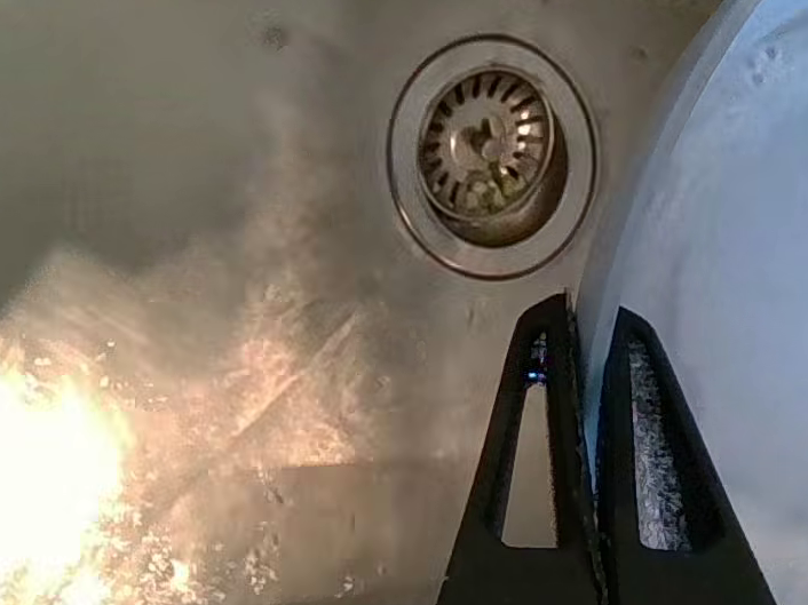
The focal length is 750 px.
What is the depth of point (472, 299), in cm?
37.9
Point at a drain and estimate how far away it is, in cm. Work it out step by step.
Pixel: (488, 126)
Edges: (491, 37), (491, 277)
Apparent size = 277 - 37 = 240 px
True size ≈ 11.8 cm
Distance from the camera = focal length * true size / apparent size = 750 * 11.8 / 240 = 36.9 cm
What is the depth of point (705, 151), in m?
0.14
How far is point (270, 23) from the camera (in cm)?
31.3
